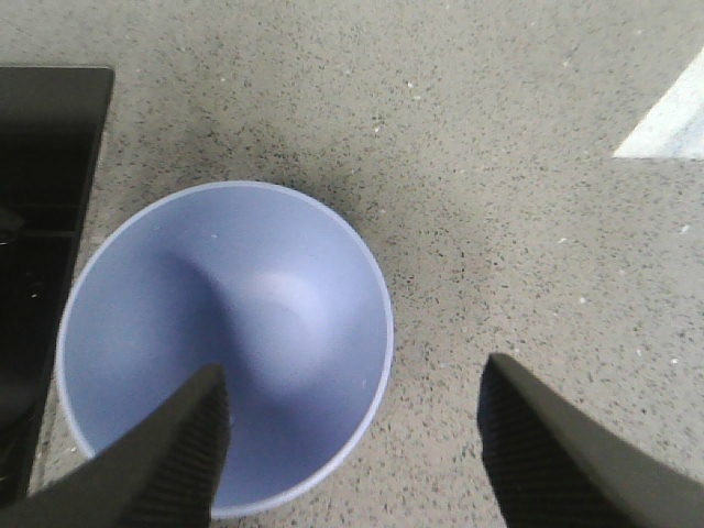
Am I, at my fingertips, closer than 26cm to the bowl at pixel (243, 275)? True or false? true
